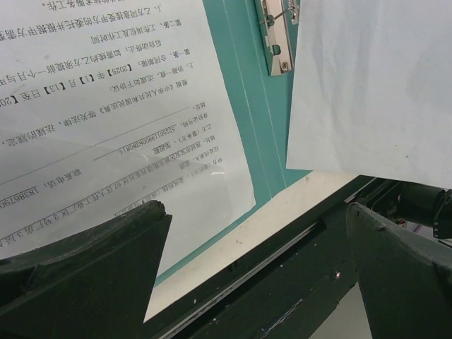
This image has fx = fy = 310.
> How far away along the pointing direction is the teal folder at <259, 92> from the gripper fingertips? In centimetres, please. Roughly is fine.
13
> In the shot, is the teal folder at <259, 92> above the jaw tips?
yes
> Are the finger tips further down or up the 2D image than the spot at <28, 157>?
down
